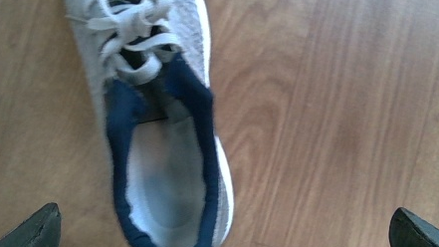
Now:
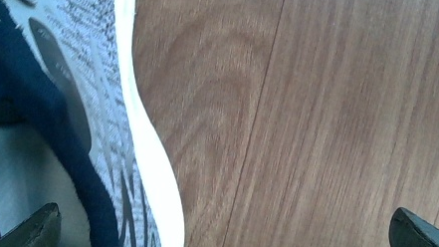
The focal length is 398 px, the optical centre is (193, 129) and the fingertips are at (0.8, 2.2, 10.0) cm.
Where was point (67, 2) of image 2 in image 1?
[189, 53]
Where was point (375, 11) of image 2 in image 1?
[359, 68]
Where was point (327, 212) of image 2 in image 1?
[329, 200]
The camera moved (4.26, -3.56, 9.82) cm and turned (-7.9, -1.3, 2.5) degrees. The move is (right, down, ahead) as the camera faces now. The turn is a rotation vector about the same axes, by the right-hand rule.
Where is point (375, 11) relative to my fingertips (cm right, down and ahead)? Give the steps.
Same point in image 1: (359, 68)
Lens distortion: small
With the camera's turn undone = (359, 68) rotated by (7.9, 1.3, -2.5) degrees = (371, 2)
Shift in y = 2 - 11 = -9 px, too small to triangulate
Estimated depth ≈ 19.5 cm
Right of the camera = (x - centre x) · depth / focal length = (375 - 193) · 19.5 / 398 = 8.9 cm
Down from the camera = (y - centre y) · depth / focal length = (11 - 129) · 19.5 / 398 = -5.8 cm
Offset = (right, down, depth) - fingertips = (8.9, -5.8, 19.5) - (0.8, 2.2, 10.0) = (8.1, -8.0, 9.5) cm
Between the fingers? no
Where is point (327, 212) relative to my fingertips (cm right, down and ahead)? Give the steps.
Same point in image 1: (329, 200)
Lens distortion: small
With the camera's turn undone = (329, 200) rotated by (7.9, 1.3, -2.5) degrees = (339, 139)
Shift in y = 139 - 212 = -73 px
Pixels from centre = 139 - 129 = 10 px
Depth = (focal length · move down - pixels from centre · move ahead) / shift = (398 · (-3.56) - 10 · 9.82) / (-73) = (-1416.88 - 98.2) / (-73) = -1515.08 / (-73) = 20.8 cm
Right of the camera = (x - centre x) · depth / focal length = (327 - 193) · 20.8 / 398 = 7.0 cm
Down from the camera = (y - centre y) · depth / focal length = (212 - 129) · 20.8 / 398 = 4.3 cm
Offset = (right, down, depth) - fingertips = (7.0, 4.3, 20.8) - (0.8, 2.2, 10.0) = (6.2, 2.1, 10.8) cm
Between the fingers? no
